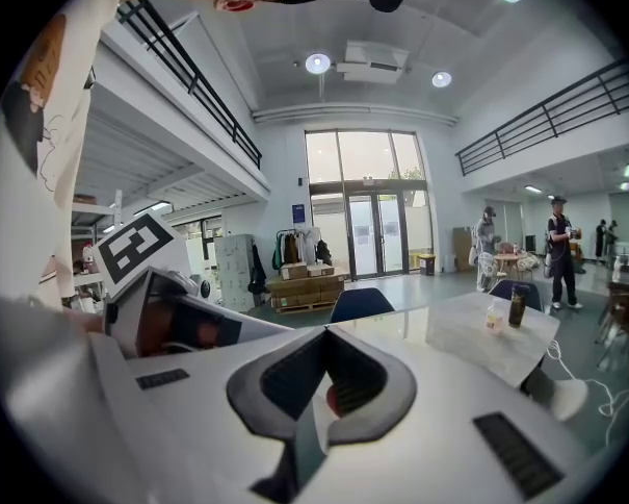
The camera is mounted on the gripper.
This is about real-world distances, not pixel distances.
1. Distance, the point at x=429, y=278 to the point at x=266, y=155?
5.42 m
2. How far is the point at x=387, y=221 to the point at x=415, y=190?
1.35 m
3. Using depth, how far is the point at x=435, y=171 from the point at x=389, y=200?
1.73 m
4. is the camera less than 3 m away from the point at x=259, y=149
Answer yes or no.
No
5. In this picture, how far from the camera is the point at x=389, y=200?
4.04 m
6. How far does the point at x=429, y=278 lie from the point of view of this shot?
3.46 m
